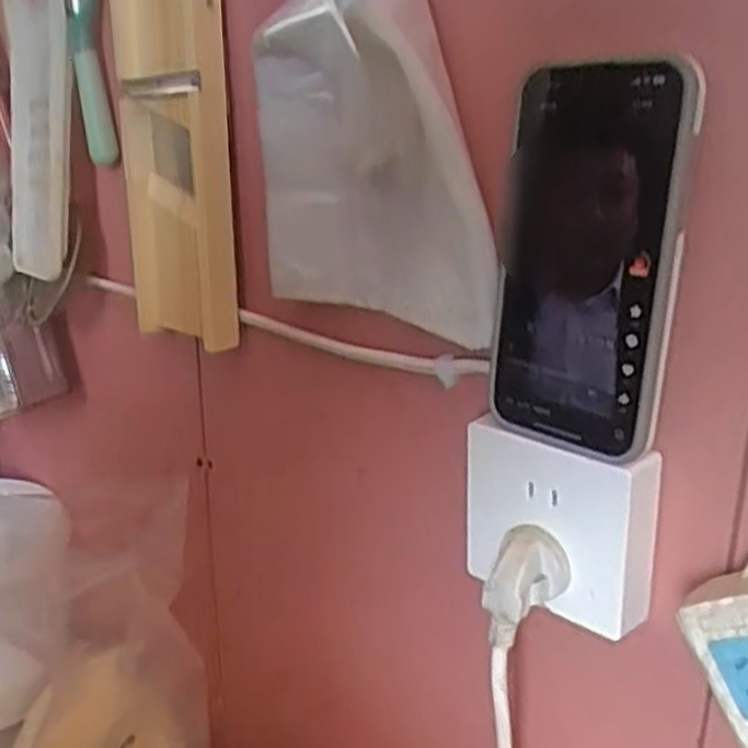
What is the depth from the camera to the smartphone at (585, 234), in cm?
37.4
